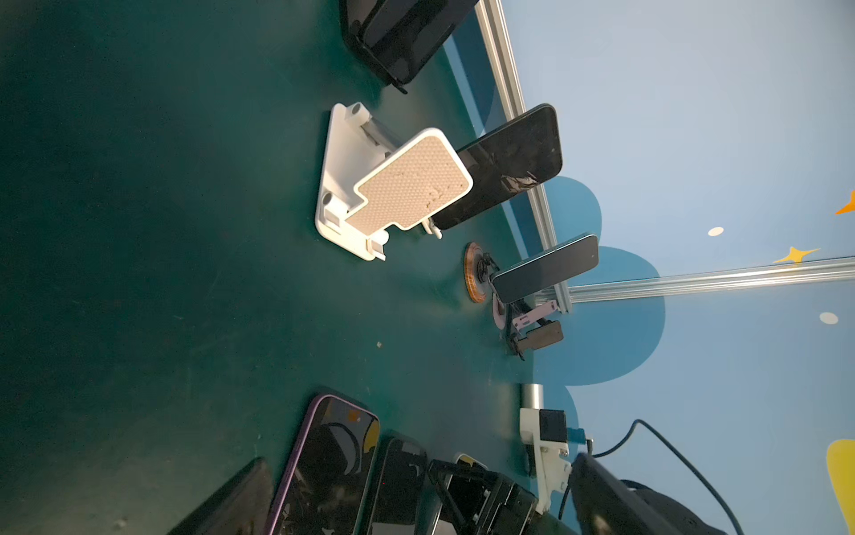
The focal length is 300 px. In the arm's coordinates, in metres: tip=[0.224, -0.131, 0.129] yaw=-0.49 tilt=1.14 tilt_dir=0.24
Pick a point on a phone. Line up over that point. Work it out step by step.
Phone: pixel (316, 506)
Spot straight below the gripper: (220, 428)
Gap right in the image ~ 0.060 m
Gap up in the image ~ -0.054 m
Image right, in the arm's axes = (cos(yaw), sin(yaw)) = (cos(-0.49), sin(-0.49)) = (0.882, -0.471)
Image up, in the arm's axes = (-sin(yaw), cos(yaw)) = (0.471, 0.882)
Move = gap right * image right + gap up * image up = 0.060 * (0.882, -0.471) + (-0.054) * (0.471, 0.882) = (0.027, -0.076) m
Target = tip + move = (0.224, -0.131) + (0.027, -0.076) = (0.251, -0.207) m
Distance to move = sqrt(0.027**2 + (-0.076)**2) = 0.081 m
Lined up before moving (within 0.02 m)? 0.081 >= 0.02, so no
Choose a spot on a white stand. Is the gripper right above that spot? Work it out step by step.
White stand: pixel (360, 154)
Spot straight below the gripper: (220, 428)
Gap right in the image ~ 0.082 m
Gap up in the image ~ 0.190 m
Image right, in the arm's axes = (cos(yaw), sin(yaw)) = (cos(-0.49), sin(-0.49)) = (0.882, -0.471)
Image up, in the arm's axes = (-sin(yaw), cos(yaw)) = (0.471, 0.882)
Move = gap right * image right + gap up * image up = 0.082 * (0.882, -0.471) + 0.190 * (0.471, 0.882) = (0.162, 0.129) m
Target = tip + move = (0.224, -0.131) + (0.162, 0.129) = (0.386, -0.002) m
Distance to move = sqrt(0.162**2 + 0.129**2) = 0.207 m
Lined up (within 0.02 m)? 0.207 >= 0.02, so no
